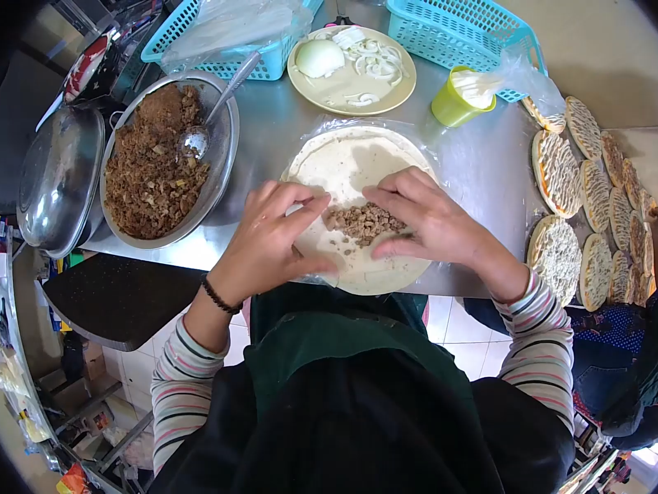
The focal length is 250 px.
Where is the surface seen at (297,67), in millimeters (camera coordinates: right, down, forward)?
(-50, -270, 309)

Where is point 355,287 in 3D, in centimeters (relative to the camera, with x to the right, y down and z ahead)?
(3.1, 4.6, 29.0)

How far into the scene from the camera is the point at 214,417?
6.81 inches

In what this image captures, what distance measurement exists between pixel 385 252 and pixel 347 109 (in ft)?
0.699

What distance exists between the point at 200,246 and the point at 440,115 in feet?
1.346

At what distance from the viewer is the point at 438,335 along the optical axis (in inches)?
42.97

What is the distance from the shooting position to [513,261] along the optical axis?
23.7 cm

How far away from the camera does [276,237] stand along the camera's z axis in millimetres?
220

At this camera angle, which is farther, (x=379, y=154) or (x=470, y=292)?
(x=470, y=292)

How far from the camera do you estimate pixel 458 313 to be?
1.057 metres

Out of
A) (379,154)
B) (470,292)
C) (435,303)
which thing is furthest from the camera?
(435,303)

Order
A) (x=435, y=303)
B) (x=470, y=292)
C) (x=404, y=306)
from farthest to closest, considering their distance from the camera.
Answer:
(x=435, y=303) > (x=404, y=306) > (x=470, y=292)

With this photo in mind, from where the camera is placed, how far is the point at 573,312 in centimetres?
43.0

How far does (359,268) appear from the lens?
0.282 metres

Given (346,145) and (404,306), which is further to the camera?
(404,306)

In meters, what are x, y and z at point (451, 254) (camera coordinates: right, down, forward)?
(0.127, 0.007, 0.242)

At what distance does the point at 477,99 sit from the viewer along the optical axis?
9.78 inches

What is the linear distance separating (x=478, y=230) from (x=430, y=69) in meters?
0.313

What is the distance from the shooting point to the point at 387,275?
0.932ft

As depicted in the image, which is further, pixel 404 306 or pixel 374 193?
pixel 404 306

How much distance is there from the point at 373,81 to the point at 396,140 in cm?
13.4

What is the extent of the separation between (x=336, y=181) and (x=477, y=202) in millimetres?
291

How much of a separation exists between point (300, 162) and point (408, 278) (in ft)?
0.606
